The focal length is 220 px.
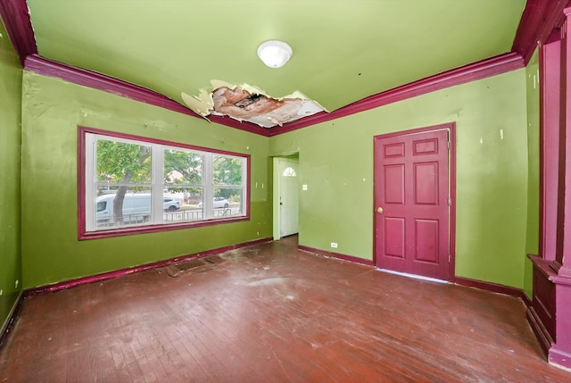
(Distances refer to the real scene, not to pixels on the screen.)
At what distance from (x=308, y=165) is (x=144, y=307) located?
3417 mm

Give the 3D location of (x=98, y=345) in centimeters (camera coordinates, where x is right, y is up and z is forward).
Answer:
(-147, -121, 173)

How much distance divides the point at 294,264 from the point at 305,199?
1.42 meters

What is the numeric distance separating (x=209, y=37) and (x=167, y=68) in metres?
0.85

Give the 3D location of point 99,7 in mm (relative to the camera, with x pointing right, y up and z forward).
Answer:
(-1489, 1471, 1754)

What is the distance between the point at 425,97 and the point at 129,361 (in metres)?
4.25

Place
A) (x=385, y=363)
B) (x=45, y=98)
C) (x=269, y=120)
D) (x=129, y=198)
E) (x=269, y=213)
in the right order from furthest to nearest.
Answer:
1. (x=269, y=213)
2. (x=269, y=120)
3. (x=129, y=198)
4. (x=45, y=98)
5. (x=385, y=363)

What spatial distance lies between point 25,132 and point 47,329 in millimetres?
2153

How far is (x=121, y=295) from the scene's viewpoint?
254 centimetres

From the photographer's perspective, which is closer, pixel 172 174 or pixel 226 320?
pixel 226 320

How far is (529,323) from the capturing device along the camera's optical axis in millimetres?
1961

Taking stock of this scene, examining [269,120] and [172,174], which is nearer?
[172,174]

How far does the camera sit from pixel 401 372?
1459mm

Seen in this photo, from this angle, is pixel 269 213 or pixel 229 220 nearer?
pixel 229 220

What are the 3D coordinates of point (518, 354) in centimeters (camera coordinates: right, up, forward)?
(171, -120, 161)

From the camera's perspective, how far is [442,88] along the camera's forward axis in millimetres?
2924

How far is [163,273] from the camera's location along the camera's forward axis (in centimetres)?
323

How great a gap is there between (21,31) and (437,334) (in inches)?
184

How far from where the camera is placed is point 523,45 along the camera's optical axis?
7.24 feet

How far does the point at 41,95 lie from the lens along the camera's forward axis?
2598 mm

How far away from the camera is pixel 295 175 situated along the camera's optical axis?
19.4ft

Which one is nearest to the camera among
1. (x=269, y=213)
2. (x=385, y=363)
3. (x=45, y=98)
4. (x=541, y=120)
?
(x=385, y=363)

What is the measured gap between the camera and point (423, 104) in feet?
10.1
